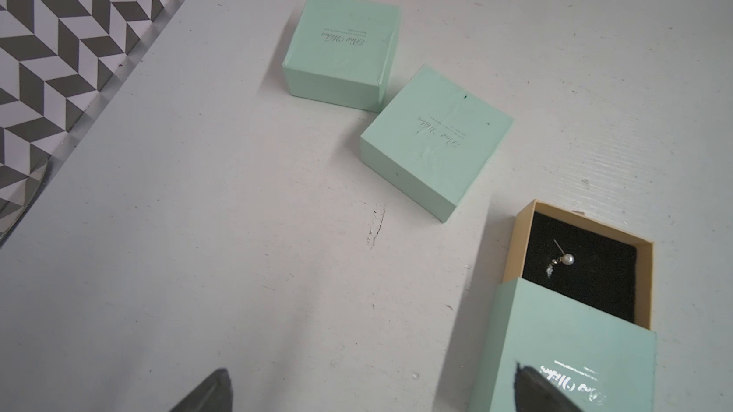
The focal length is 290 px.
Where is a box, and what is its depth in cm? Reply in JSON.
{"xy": [341, 50], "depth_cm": 25.2}
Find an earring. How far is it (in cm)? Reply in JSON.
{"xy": [566, 259], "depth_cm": 21.0}
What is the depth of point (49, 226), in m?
0.246
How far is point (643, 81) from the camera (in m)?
0.288
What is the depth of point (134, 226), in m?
0.244
